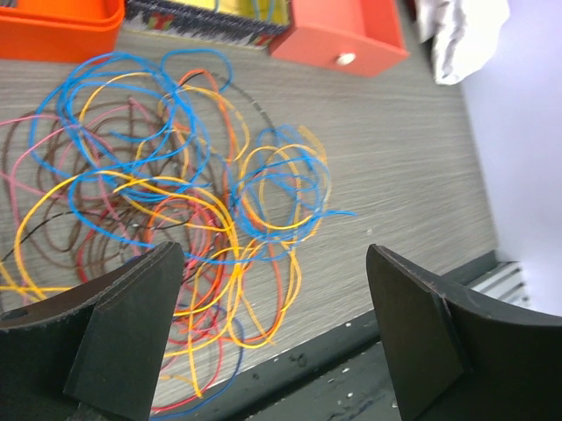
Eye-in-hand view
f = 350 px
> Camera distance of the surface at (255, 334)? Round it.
34cm
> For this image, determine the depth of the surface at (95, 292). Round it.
9cm
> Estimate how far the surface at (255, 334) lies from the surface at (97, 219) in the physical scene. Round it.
18cm
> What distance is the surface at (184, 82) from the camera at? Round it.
33cm
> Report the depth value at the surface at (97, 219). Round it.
27cm
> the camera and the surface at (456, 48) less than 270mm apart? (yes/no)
no
